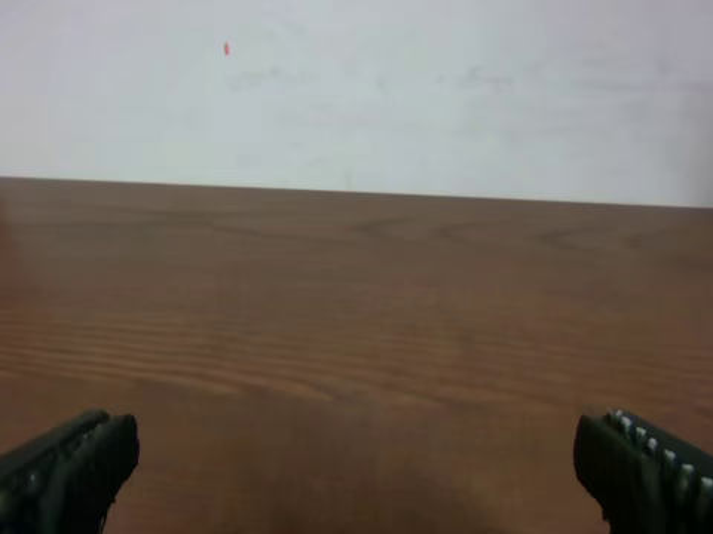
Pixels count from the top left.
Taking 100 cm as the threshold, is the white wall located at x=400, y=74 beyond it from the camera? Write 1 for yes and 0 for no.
0
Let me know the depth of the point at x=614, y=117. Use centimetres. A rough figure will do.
It's roughly 56 cm from the lens.
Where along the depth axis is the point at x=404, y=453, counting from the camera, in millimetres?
292 mm from the camera.
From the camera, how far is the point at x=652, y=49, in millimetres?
Roughly 515 mm from the viewpoint.
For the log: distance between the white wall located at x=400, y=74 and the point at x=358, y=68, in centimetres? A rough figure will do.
Somewhere around 5 cm.
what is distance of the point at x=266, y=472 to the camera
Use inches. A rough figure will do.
Approximately 11 in.
